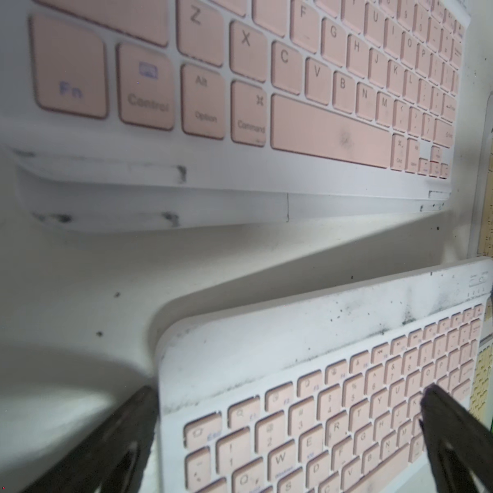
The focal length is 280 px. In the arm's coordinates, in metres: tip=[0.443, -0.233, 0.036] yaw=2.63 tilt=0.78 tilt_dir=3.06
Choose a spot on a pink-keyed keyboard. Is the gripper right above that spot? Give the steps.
Pink-keyed keyboard: at (331, 79)
Where the gripper would land: (268, 381)
Error right in the picture ≈ 0.037 m
Error up in the picture ≈ 0.107 m
Picture right, in the arm's axes = (cos(yaw), sin(yaw)) = (cos(2.63), sin(2.63)) = (-0.872, 0.490)
Picture up, in the arm's axes = (-sin(yaw), cos(yaw)) = (-0.490, -0.872)
Move = error right * picture right + error up * picture up = 0.037 * (-0.872, 0.490) + 0.107 * (-0.490, -0.872) = (-0.085, -0.075) m
Target = tip + move = (0.443, -0.233) + (-0.085, -0.075) = (0.358, -0.308) m
Length of the move = sqrt((-0.085)^2 + (-0.075)^2) = 0.113 m
Lined up (within 0.02 m)? 0.113 >= 0.02, so no
